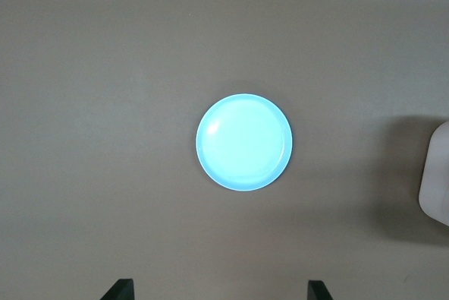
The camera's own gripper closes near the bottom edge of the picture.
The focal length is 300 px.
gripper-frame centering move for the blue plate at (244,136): Right by 0.020 meters, up by 0.122 meters
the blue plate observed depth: 0.578 meters
